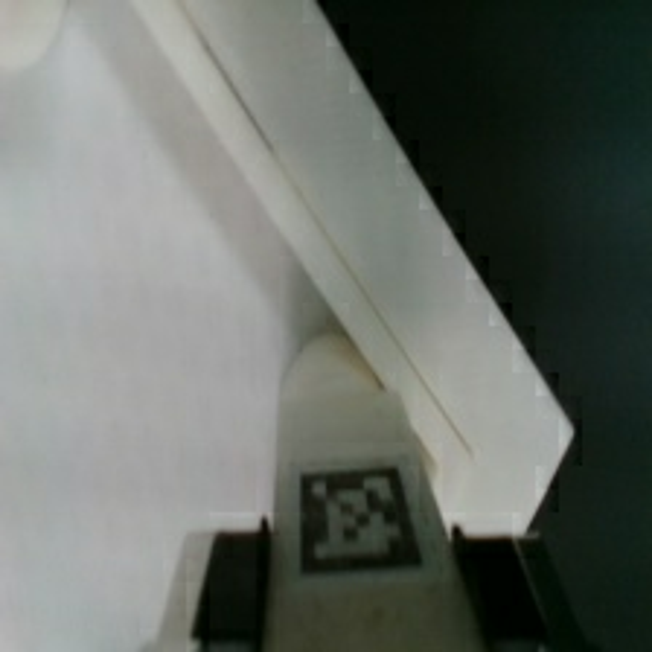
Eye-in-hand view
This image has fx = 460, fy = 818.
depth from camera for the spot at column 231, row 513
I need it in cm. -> 14.4 cm from the camera.
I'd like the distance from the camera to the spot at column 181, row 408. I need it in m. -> About 0.138 m.
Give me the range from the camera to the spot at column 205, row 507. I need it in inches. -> Its depth is about 5.6 in.
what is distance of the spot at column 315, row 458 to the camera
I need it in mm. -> 87 mm from the camera.
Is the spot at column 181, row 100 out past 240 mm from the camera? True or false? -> false
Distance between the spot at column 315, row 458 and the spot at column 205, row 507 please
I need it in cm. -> Somewhere around 6.9 cm.
